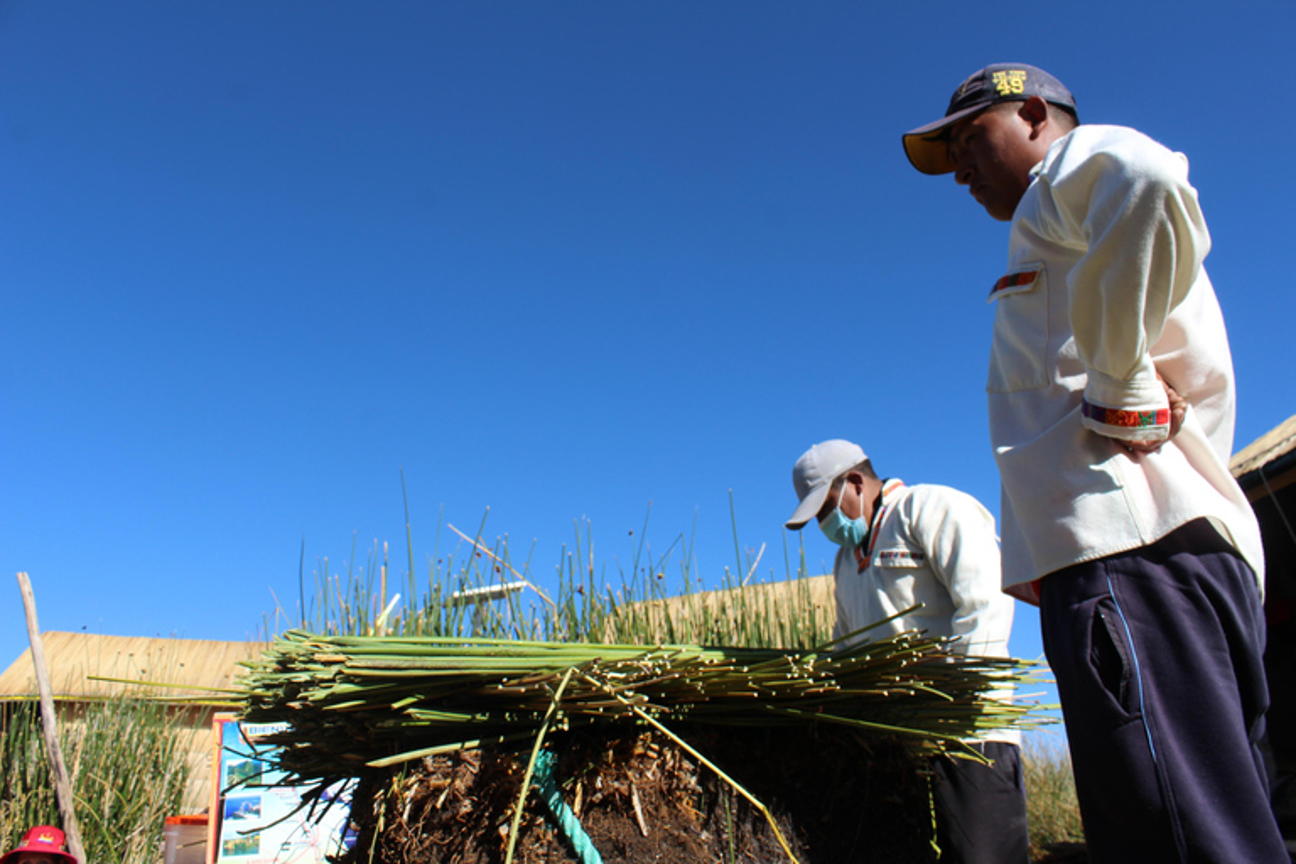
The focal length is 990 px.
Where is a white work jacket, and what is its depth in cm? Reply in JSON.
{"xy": [1109, 360], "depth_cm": 126.2}
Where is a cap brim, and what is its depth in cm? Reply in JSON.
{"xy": [935, 142], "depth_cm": 175.3}
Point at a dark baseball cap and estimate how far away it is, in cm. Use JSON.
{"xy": [979, 100], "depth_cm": 164.7}
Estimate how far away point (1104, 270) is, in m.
1.253
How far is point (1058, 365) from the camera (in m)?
1.409
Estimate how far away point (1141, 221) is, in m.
1.226
